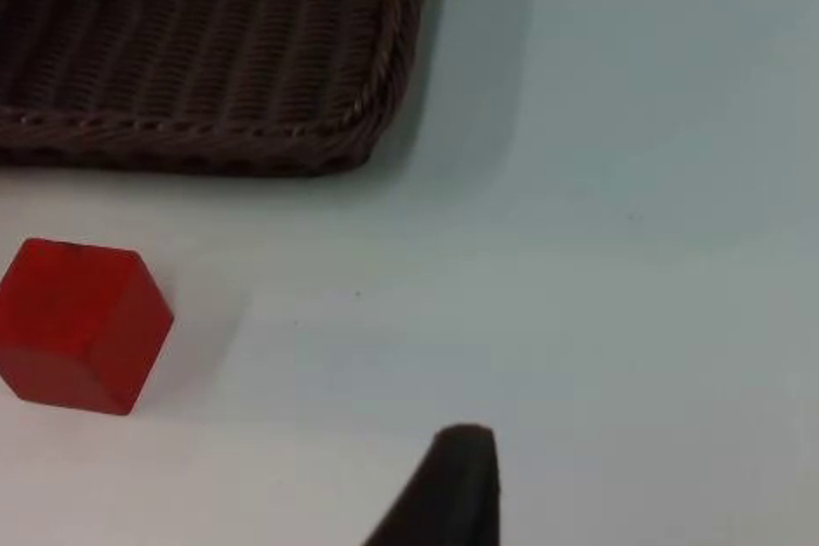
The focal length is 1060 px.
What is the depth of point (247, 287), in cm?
47.0
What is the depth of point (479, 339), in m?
0.449
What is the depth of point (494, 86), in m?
0.547
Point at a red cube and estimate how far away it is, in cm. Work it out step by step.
Pixel: (79, 324)
Opposite edges: (67, 408), (91, 246)
Apparent span = √((91 − 67)² + (408 − 246)²) = 164 px
Real span ≈ 6.6 cm
Distance = focal length × real span / apparent span = 1060 × 6.6 / 164 = 42.7 cm
